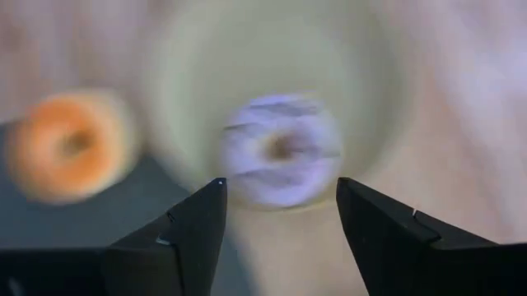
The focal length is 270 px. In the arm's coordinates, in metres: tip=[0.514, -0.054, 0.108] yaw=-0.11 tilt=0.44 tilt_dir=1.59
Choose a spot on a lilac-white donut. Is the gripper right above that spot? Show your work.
Lilac-white donut: pixel (280, 152)
Going straight down, the gripper lands at: (284, 180)
Error right in the picture ≈ -0.002 m
Error up in the picture ≈ 0.019 m
Picture right, in the arm's axes = (cos(yaw), sin(yaw)) = (cos(-0.11), sin(-0.11)) = (0.994, -0.110)
Picture up, in the arm's axes = (-sin(yaw), cos(yaw)) = (0.110, 0.994)
Move = error right · picture right + error up · picture up = -0.002 · (0.994, -0.110) + 0.019 · (0.110, 0.994) = (0.000, 0.019) m
Target = tip + move = (0.514, -0.054) + (0.000, 0.019) = (0.514, -0.035) m
Distance to move = √(0.000² + 0.019²) = 0.019 m
Lined up (within 0.02 m)? 0.019 < 0.02, so yes
